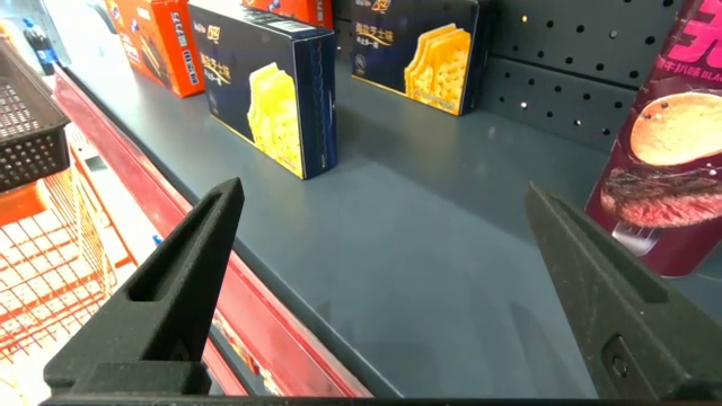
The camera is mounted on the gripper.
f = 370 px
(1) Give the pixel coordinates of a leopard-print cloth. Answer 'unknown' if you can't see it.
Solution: unknown
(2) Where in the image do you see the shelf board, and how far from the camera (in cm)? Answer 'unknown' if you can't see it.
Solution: column 429, row 226, 22.4 centimetres
